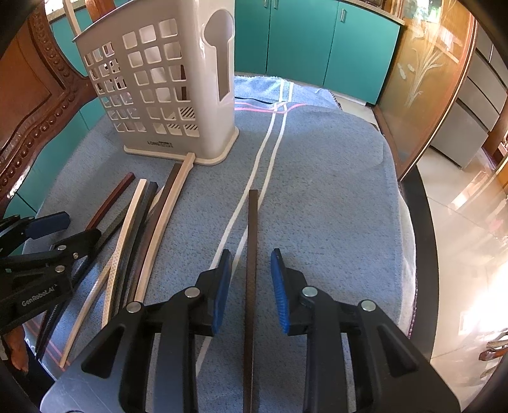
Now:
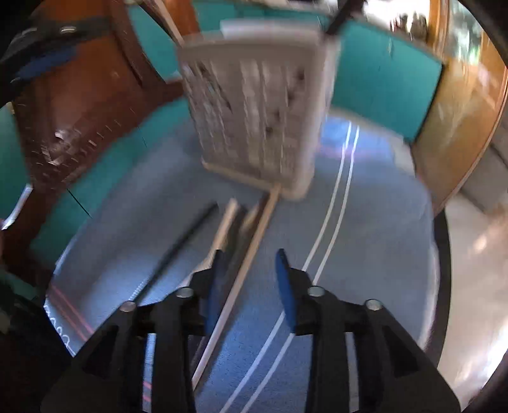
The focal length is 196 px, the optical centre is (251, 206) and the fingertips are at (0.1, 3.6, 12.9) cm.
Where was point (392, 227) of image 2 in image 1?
[338, 179]
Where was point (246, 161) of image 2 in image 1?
[154, 133]
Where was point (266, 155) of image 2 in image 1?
[169, 122]
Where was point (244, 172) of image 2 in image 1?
[158, 147]
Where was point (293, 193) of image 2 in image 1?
[209, 157]
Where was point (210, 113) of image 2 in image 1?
[112, 93]
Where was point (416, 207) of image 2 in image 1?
[369, 155]
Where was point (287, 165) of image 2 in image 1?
[191, 127]
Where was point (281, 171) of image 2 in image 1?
[188, 136]
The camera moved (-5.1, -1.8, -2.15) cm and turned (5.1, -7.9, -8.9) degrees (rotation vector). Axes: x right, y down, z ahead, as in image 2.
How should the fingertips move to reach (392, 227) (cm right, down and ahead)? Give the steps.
Match in image 1: (338, 179)
Lens distortion: too large to triangulate
Estimated depth ≈ 16.8 cm
Right of the camera ≈ 15.1 cm
Down from the camera ≈ 2.2 cm
From the fingertips = (right, down, depth) - fingertips = (15.1, 2.2, 16.8) - (0.1, 3.6, 12.9) = (15.0, -1.4, 3.9) cm
Between the fingers? no
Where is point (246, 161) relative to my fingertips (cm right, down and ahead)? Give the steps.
Match in image 1: (154, 133)
Lens distortion: too large to triangulate
Estimated depth ≈ 19.2 cm
Right of the camera = (x - centre x) · depth / focal length = (246 - 251) · 19.2 / 196 = -0.5 cm
Down from the camera = (y - centre y) · depth / focal length = (161 - 206) · 19.2 / 196 = -4.4 cm
From the fingertips = (right, down, depth) - fingertips = (-0.5, -4.4, 19.2) - (0.1, 3.6, 12.9) = (-0.6, -8.0, 6.3) cm
Between the fingers? no
